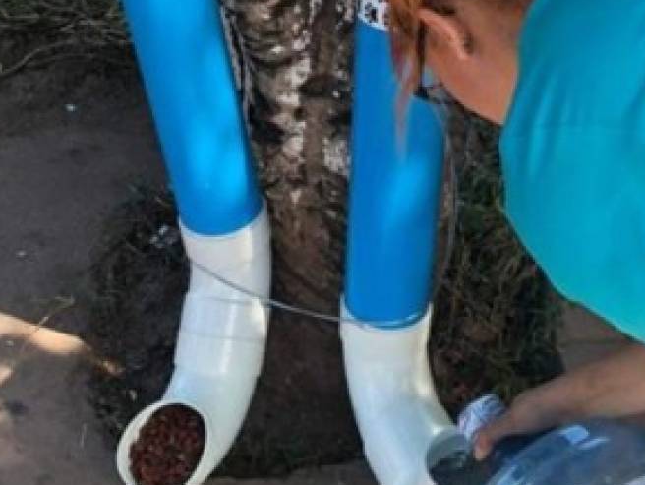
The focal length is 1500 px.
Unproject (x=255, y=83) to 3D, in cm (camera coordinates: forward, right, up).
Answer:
(270, -12, 29)

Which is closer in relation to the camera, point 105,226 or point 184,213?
point 184,213

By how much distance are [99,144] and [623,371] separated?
2.00 meters

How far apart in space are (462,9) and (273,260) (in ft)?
4.68

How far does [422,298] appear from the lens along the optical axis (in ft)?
9.05

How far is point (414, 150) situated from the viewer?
2.49m

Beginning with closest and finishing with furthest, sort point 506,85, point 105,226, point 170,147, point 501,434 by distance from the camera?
point 506,85, point 501,434, point 170,147, point 105,226

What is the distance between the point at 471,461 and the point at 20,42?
6.69ft

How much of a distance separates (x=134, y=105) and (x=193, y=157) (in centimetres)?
128

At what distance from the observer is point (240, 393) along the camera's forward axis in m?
2.88

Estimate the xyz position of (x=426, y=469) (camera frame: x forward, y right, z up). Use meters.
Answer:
(2.69, 0.19, -0.41)

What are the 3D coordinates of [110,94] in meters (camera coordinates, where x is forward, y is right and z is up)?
(3.93, -0.55, 0.38)

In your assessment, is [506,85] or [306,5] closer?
[506,85]

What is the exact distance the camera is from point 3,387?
10.3ft

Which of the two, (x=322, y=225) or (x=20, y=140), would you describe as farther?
(x=20, y=140)

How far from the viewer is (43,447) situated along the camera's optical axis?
119 inches

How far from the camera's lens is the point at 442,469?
2697mm

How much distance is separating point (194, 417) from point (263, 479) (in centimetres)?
21

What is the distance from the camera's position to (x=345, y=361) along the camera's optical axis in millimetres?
2891

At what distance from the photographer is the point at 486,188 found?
10.9 ft

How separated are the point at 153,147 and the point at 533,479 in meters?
1.61

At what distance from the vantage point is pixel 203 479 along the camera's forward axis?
112 inches

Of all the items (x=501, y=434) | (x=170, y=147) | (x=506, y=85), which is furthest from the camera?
(x=170, y=147)
